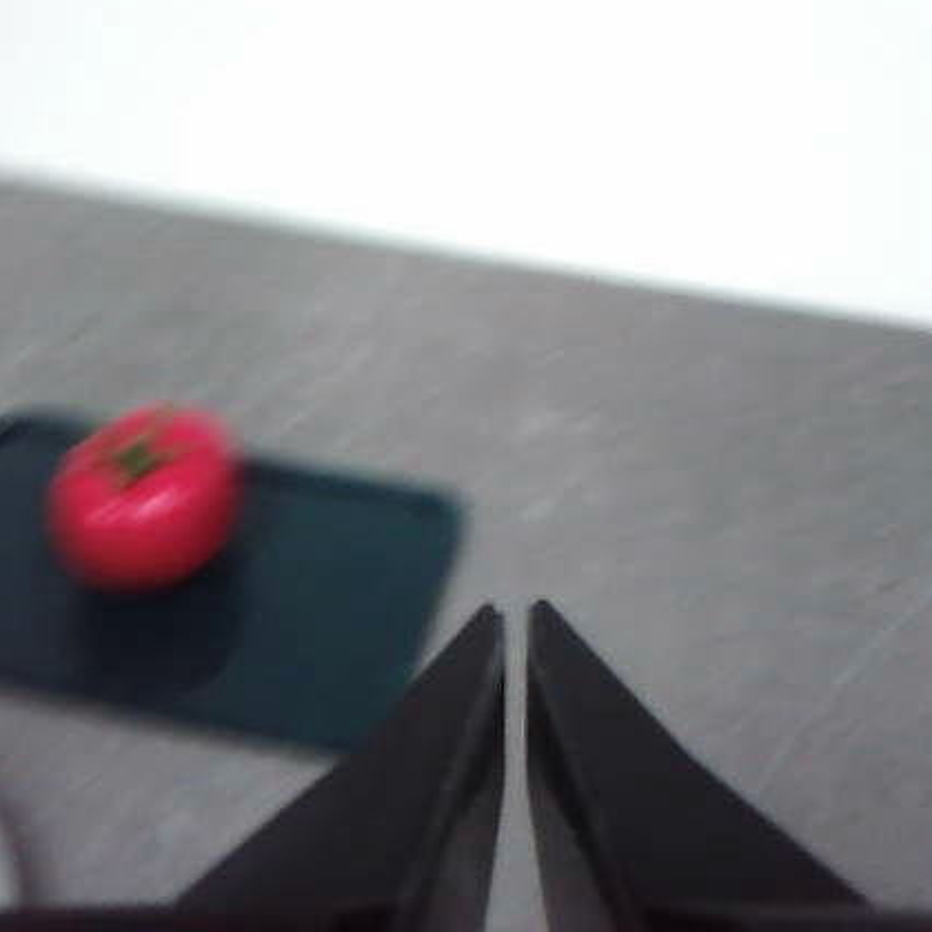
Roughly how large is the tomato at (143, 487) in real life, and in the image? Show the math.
Real size ≈ 8.5 cm
Endpoints: (143, 409), (143, 589)
Apparent size = 589 - 409 = 180 px
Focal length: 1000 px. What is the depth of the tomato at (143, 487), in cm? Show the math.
Distance = focal length · real size / apparent size = 1000 · 8.5 / 180 = 47.2 cm
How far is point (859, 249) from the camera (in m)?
0.732
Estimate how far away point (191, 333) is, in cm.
65.4
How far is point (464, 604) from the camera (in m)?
0.482
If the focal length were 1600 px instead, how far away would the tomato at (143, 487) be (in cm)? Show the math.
Distance = focal length · real size / apparent size = 1600 · 8.5 / 180 = 75.6 cm
